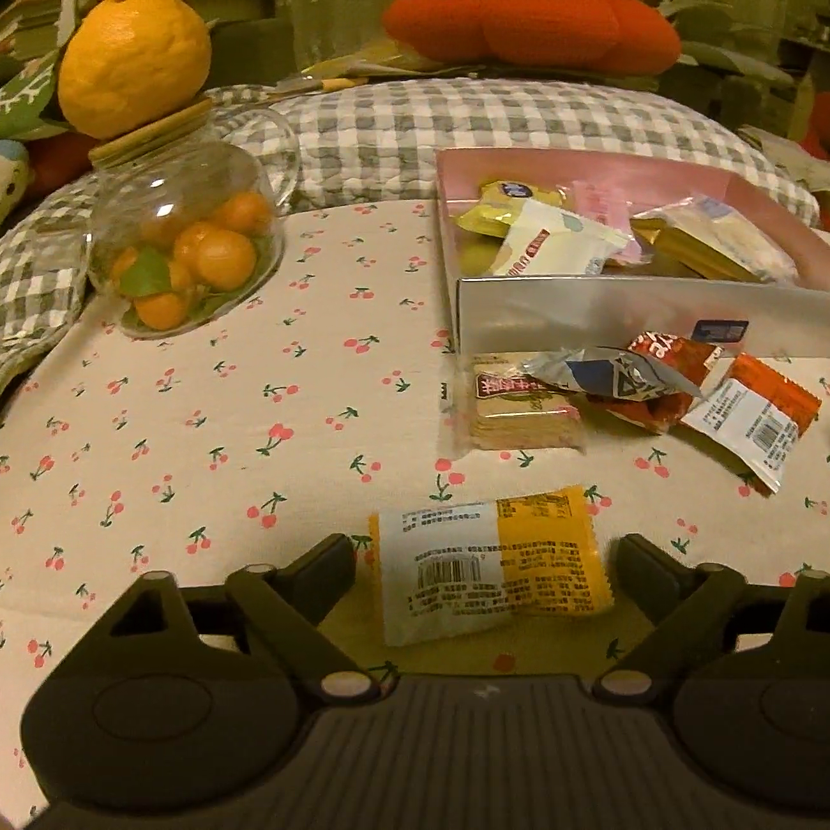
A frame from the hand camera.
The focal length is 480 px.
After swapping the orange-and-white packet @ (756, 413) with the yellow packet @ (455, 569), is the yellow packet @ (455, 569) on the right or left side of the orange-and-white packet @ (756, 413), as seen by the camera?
right
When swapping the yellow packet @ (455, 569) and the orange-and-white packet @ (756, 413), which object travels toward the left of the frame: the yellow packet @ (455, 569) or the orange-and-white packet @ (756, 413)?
the orange-and-white packet
